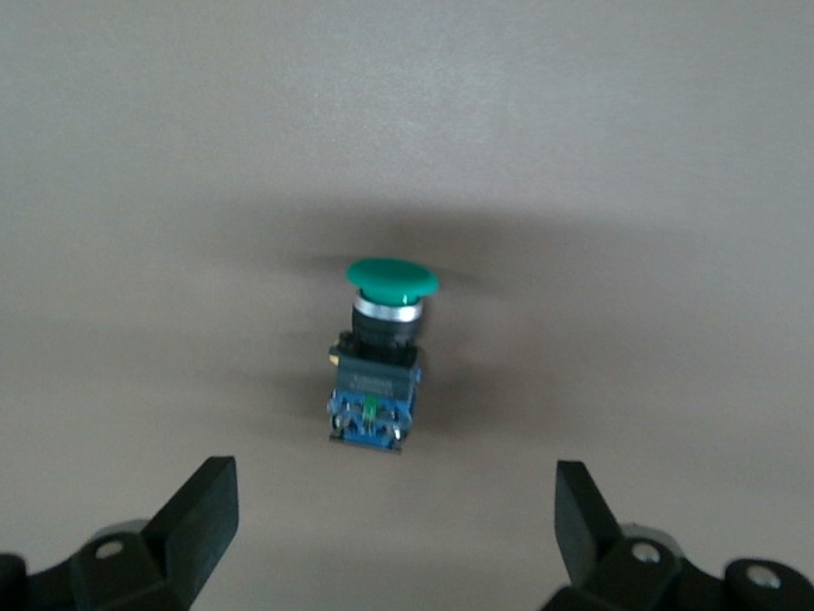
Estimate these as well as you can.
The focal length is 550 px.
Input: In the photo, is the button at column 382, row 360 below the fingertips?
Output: no
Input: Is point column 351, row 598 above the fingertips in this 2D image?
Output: no
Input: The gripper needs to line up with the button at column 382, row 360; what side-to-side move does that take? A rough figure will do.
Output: left 1 centimeter
